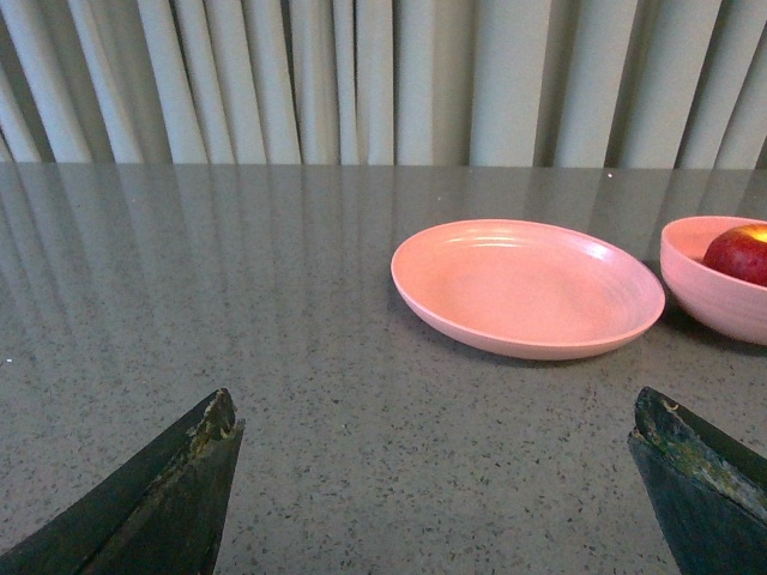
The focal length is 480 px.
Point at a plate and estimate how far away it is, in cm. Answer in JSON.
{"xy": [527, 289], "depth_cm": 37.9}
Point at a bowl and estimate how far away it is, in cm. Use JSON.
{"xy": [716, 301], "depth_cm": 29.8}
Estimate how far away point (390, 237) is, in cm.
48.1
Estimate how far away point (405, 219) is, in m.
0.530
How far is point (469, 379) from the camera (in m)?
0.290
